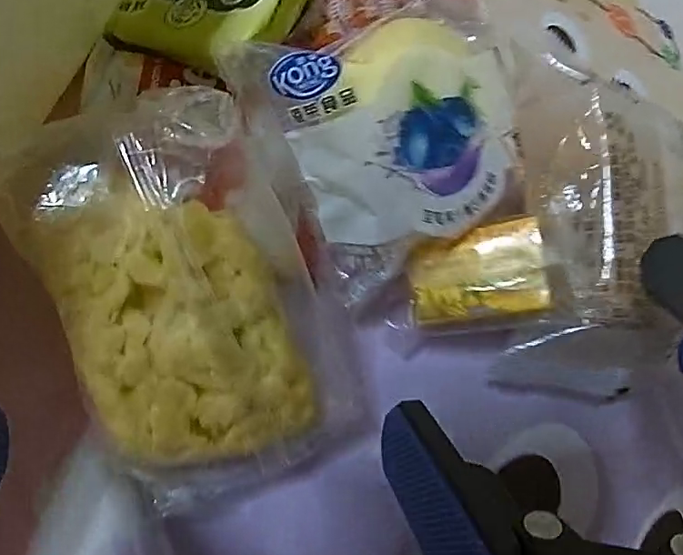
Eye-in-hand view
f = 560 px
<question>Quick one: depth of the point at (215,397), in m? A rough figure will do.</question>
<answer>0.13 metres or so.</answer>
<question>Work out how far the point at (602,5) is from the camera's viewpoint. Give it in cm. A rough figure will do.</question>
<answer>Approximately 25 centimetres.</answer>
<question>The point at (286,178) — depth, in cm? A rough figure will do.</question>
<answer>14 centimetres or so.</answer>
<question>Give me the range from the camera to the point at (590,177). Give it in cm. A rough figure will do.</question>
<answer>Roughly 16 centimetres from the viewpoint.</answer>
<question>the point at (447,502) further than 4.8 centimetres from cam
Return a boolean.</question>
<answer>true</answer>
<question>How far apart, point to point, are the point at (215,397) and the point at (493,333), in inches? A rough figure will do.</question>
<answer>About 4 inches apart.</answer>
